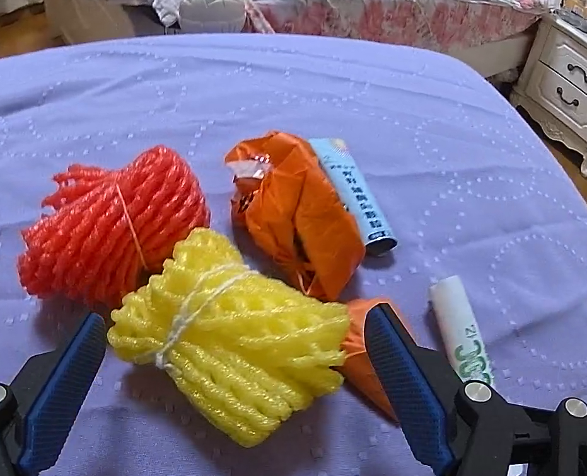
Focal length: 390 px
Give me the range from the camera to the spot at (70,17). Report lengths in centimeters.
about 123.7 centimeters

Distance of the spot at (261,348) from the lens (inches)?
about 4.0 inches

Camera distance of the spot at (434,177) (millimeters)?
about 226 millimeters

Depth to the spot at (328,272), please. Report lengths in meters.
about 0.149 meters

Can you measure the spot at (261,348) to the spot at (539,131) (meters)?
about 1.953 meters

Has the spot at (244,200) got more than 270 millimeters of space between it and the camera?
no

